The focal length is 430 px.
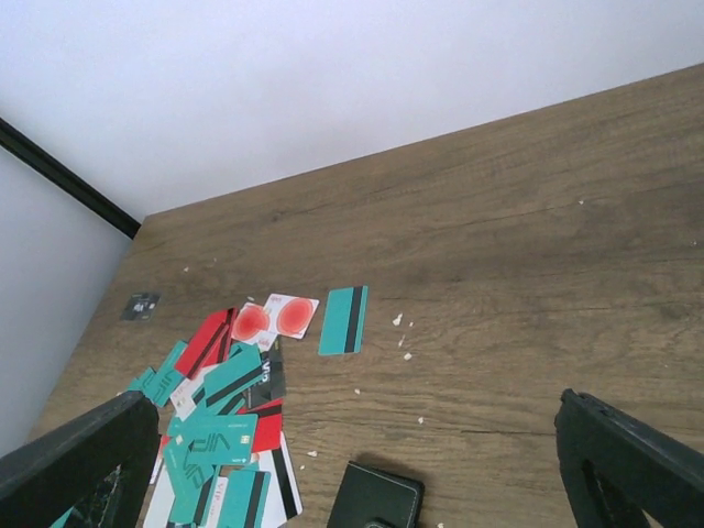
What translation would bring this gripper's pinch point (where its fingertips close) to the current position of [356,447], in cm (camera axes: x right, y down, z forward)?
(0.5, 14.2, 31.6)

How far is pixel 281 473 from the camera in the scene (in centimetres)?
43.1

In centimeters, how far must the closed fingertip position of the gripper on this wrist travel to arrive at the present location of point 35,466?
5.8

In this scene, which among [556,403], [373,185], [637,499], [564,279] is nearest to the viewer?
[637,499]

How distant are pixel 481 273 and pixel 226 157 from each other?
1.581ft

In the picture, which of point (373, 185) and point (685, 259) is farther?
point (373, 185)

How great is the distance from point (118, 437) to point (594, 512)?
0.091m

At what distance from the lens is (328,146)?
0.666m

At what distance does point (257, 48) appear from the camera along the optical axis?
548 mm

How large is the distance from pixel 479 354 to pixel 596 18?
37.7 cm

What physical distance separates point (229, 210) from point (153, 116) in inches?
7.52

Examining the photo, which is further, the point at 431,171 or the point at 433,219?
the point at 431,171

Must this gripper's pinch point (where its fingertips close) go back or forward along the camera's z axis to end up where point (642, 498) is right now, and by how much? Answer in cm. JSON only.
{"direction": "back", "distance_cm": 2.7}

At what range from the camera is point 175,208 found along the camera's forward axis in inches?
34.16

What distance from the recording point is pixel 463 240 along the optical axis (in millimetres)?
485

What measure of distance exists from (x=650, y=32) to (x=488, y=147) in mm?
197

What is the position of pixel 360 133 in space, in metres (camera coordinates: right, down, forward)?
(0.015, -0.192, 0.633)

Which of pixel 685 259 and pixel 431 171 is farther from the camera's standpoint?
pixel 431 171

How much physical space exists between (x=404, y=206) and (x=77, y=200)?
0.678 metres

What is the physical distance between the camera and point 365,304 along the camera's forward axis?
1.644 feet

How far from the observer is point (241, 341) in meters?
0.562

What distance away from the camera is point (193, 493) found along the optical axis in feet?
1.527

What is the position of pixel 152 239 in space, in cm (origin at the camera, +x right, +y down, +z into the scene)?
(-38.8, -4.9, 84.0)

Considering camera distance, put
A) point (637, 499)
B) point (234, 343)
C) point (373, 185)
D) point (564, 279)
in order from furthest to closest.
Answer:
point (373, 185)
point (234, 343)
point (564, 279)
point (637, 499)

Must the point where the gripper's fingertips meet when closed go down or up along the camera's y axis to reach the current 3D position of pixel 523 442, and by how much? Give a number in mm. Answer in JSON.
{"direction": "down", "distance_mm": 111}

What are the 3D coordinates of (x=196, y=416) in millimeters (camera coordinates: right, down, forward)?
(-189, 187, 524)

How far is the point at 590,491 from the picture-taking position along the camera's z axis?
82 mm
